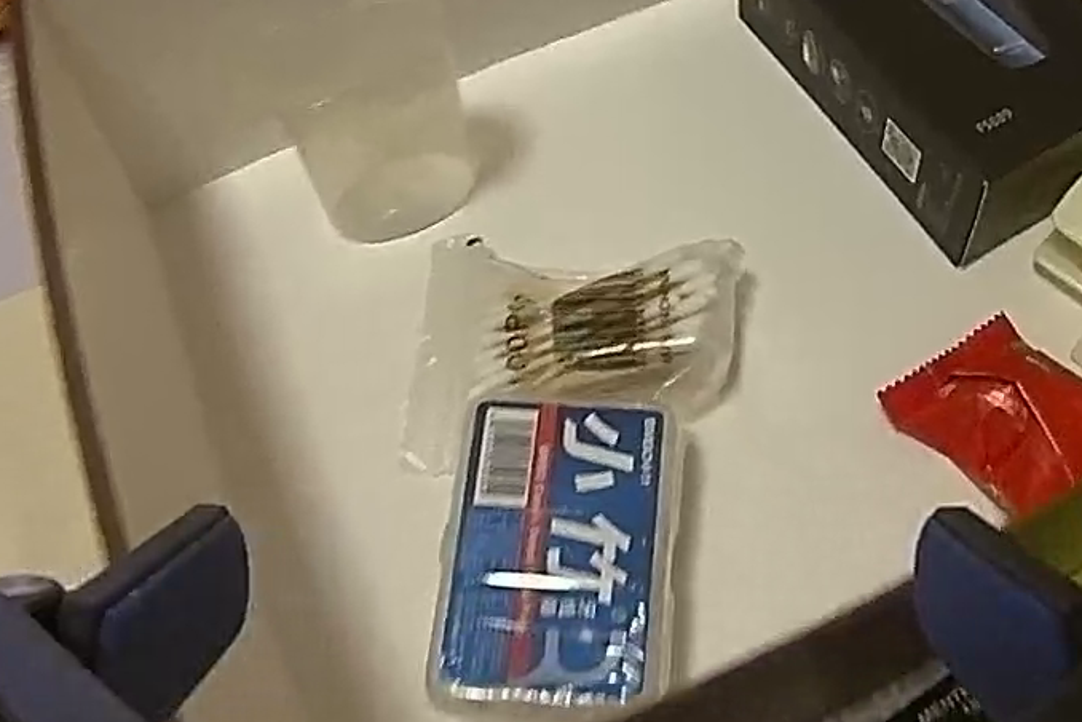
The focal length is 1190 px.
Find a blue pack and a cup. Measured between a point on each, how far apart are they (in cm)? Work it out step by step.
Blue pack: at (560, 513), depth ≈ 28.7 cm
Cup: at (374, 117), depth ≈ 35.2 cm
Offset across the image ≈ 11.8 cm
Depth offset = 35.2 - 28.7 = 6.5 cm
Total distance = sqrt(offset across the image^2 + depth offset^2) = sqrt(11.8^2 + 6.5^2) = 13.5 cm
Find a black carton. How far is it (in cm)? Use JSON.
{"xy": [932, 37], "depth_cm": 34.7}
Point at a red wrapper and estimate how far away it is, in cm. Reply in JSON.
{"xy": [995, 406], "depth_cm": 30.4}
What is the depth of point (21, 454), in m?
0.34
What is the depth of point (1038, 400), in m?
0.30
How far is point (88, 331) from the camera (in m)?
0.25
